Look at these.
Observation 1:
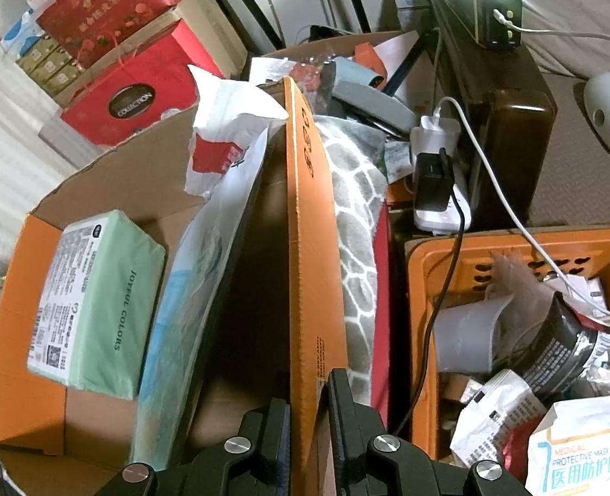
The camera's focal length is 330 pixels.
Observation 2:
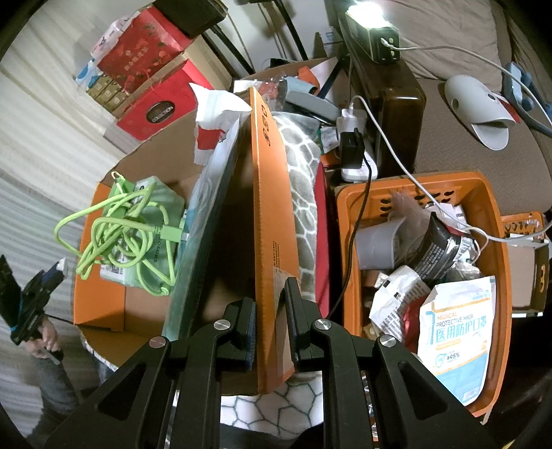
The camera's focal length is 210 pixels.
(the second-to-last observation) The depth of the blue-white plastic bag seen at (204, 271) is 14.5 centimetres.
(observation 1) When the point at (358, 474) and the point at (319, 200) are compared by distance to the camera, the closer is the point at (358, 474).
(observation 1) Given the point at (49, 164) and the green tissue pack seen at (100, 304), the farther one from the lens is the point at (49, 164).
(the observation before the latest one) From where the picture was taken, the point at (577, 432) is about 15.2 centimetres away.
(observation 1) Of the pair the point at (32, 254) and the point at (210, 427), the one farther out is the point at (32, 254).
